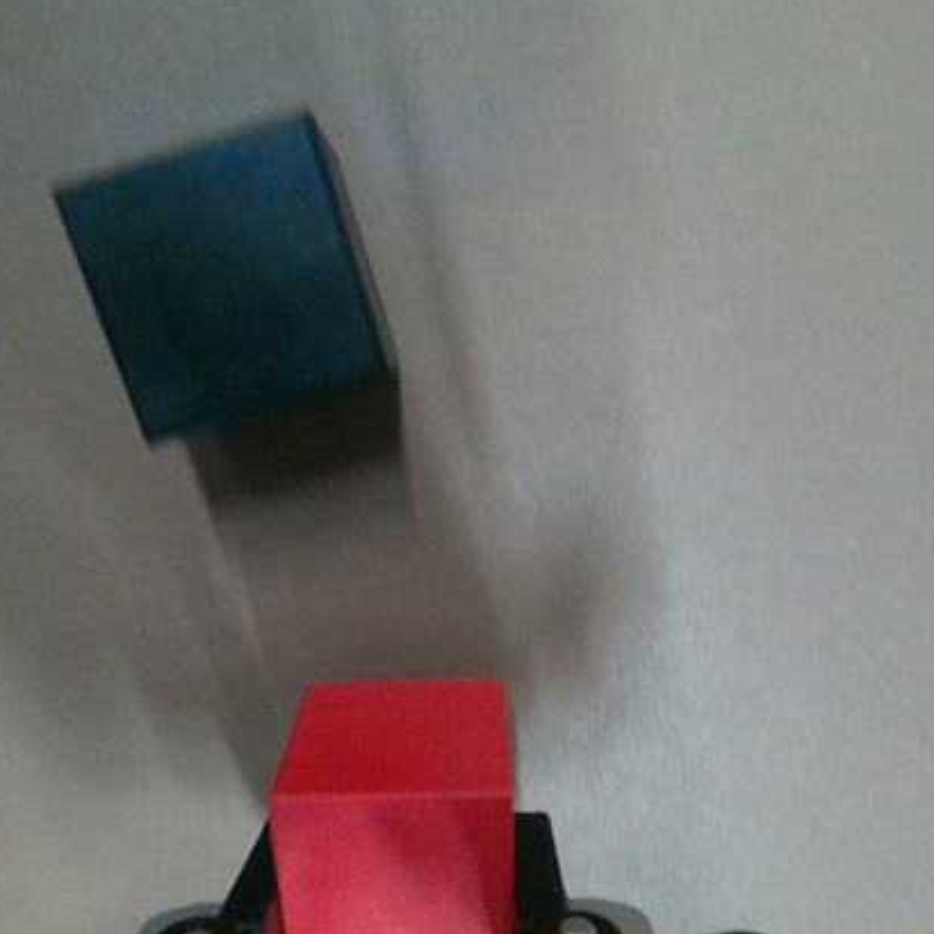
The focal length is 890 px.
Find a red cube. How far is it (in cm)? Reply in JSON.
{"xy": [397, 784], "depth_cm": 12.4}
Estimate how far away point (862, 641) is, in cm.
16.4
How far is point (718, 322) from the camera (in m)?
0.149
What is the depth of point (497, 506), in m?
0.157
